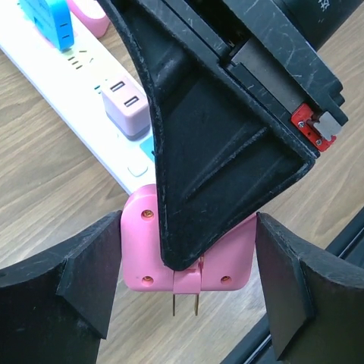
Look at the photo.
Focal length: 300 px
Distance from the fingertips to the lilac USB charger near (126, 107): 13.1 cm.
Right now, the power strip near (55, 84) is 21.9 cm from the gripper tips.
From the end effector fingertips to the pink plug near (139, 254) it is 3.0 cm.
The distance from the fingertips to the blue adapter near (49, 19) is 23.4 cm.
